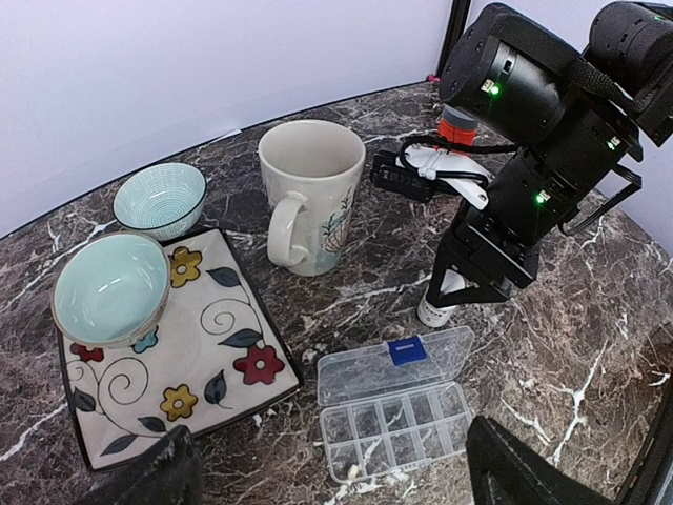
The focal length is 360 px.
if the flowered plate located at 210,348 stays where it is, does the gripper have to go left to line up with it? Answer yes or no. Yes.
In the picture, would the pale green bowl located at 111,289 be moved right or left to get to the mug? right
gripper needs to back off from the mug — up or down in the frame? down
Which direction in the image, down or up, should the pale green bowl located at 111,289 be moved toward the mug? up
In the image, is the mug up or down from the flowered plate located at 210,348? up
